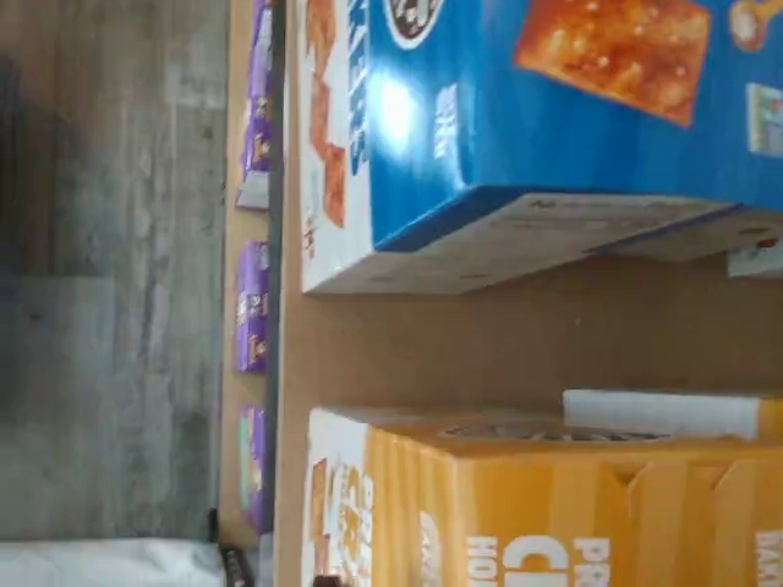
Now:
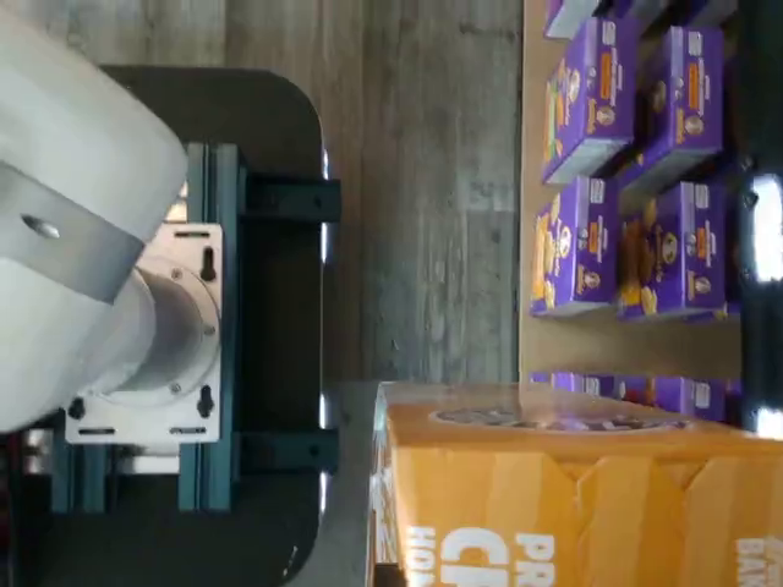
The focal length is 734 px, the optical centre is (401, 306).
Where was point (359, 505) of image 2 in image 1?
[48, 411]
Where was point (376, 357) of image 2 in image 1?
[70, 253]
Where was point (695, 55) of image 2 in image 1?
out of view
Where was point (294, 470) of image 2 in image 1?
out of view
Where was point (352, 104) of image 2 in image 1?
out of view
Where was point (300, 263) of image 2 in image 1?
out of view
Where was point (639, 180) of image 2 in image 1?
hidden
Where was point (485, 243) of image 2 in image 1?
[196, 139]
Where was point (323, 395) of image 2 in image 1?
out of view
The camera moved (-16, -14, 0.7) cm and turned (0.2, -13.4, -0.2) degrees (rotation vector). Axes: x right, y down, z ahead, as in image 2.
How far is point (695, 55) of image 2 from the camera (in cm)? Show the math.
In image 1: out of view, so can't triangulate
Depth ≈ 82.1 cm
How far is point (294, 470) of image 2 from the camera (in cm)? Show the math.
In image 1: out of view, so can't triangulate
Depth ≈ 68.1 cm
